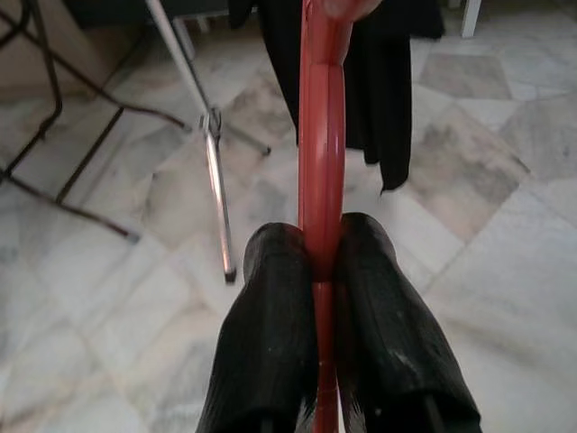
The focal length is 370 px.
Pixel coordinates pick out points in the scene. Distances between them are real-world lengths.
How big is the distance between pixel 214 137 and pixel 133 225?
42.0 cm

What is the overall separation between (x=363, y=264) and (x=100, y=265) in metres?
1.01

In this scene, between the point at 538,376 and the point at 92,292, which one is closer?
the point at 538,376

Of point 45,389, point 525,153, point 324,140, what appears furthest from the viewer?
point 525,153

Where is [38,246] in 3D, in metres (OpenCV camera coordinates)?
(-0.715, 0.094, 1.006)

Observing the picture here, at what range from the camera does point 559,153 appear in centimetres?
92.9

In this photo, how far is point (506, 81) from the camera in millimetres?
1128

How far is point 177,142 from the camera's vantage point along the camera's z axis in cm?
120.9

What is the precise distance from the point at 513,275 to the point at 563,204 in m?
0.24

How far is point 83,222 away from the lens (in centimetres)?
104.2

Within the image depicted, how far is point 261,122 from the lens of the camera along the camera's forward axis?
120.6cm

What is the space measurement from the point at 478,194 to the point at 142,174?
966 millimetres

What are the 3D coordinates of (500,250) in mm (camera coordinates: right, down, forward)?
(463, 82, 799)

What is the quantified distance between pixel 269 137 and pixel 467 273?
27.36 inches

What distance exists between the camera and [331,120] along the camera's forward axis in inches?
3.31

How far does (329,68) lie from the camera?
0.09 meters

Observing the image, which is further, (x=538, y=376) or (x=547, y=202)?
(x=547, y=202)

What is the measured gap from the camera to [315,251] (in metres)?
0.09

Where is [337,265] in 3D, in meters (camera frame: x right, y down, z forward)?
(0.010, 0.012, 0.084)

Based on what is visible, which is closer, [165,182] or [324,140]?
[324,140]

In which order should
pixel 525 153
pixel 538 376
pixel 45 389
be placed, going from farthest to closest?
pixel 525 153
pixel 45 389
pixel 538 376

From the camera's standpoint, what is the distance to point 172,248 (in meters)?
0.94

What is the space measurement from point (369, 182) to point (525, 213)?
0.37 metres
